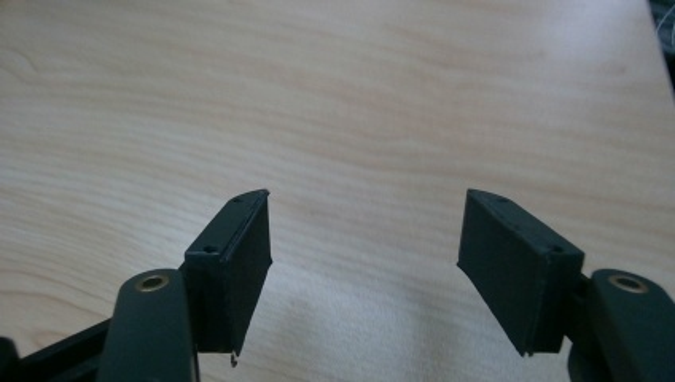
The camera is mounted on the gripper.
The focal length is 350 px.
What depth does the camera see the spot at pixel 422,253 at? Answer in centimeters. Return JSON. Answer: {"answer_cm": 14}
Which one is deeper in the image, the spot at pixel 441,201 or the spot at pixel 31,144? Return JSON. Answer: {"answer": "spot at pixel 31,144"}
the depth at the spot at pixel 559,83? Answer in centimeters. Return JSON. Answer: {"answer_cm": 19}
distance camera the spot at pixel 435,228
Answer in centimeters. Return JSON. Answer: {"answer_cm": 14}
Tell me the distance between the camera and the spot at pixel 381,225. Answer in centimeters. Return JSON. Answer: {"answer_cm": 14}
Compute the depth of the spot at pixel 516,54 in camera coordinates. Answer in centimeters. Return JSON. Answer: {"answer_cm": 20}
